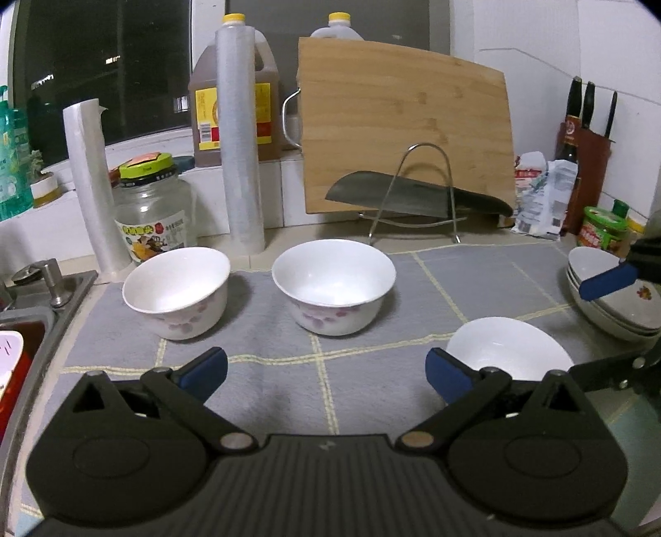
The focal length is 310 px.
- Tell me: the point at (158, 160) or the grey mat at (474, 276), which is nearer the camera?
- The point at (158, 160) is closer.
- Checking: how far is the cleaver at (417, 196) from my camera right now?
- I'd estimate 39.3 cm.
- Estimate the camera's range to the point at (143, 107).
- 43.0 cm.
